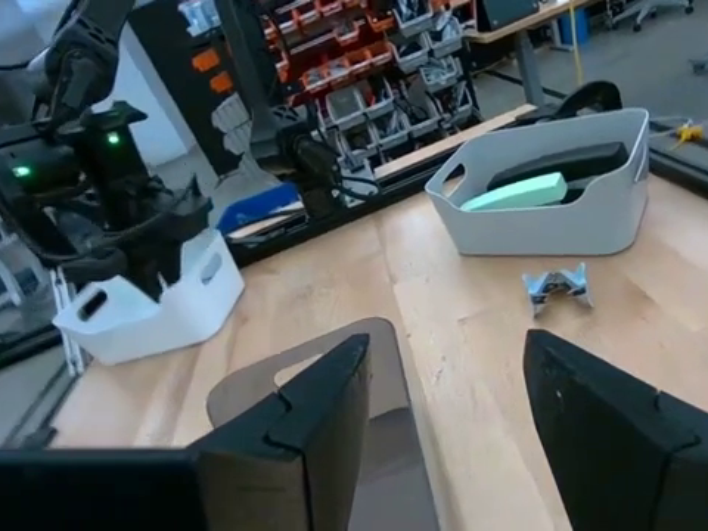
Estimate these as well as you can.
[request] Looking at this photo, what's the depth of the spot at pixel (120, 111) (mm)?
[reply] 505
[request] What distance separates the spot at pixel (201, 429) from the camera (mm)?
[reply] 447
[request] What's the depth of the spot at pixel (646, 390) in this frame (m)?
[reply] 0.070
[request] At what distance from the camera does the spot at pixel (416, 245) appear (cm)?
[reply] 56.9
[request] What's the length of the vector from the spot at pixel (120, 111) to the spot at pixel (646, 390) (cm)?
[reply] 54.6
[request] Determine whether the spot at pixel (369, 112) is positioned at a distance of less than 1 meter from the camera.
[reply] no
